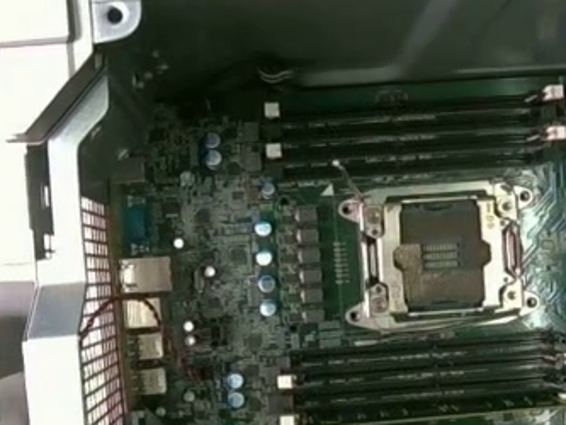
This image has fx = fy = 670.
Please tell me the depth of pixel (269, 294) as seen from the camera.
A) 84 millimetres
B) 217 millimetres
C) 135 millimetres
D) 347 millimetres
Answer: D) 347 millimetres
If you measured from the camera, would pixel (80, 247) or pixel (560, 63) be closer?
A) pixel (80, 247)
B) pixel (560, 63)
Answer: A) pixel (80, 247)
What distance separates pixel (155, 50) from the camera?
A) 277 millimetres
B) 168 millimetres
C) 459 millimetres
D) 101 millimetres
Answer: A) 277 millimetres
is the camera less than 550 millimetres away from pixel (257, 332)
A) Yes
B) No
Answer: A) Yes
